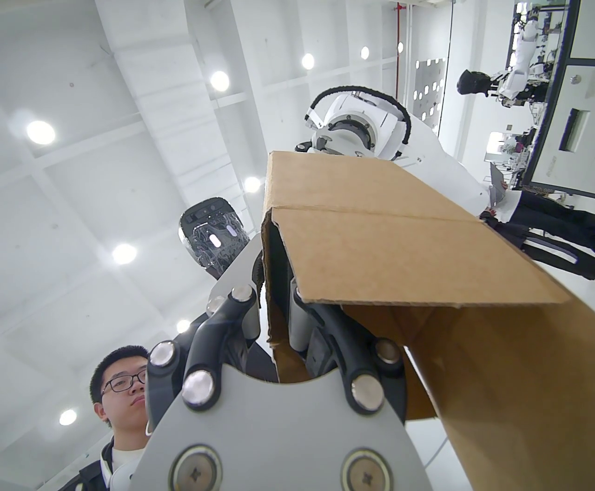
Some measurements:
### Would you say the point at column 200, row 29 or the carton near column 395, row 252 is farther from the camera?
point at column 200, row 29

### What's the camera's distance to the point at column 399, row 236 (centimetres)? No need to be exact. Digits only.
10

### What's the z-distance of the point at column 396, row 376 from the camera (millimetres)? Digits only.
63

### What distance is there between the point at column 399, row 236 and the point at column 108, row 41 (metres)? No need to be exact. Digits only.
3.73

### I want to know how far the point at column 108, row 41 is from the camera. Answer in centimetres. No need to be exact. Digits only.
231

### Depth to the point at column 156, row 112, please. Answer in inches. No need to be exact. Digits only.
110

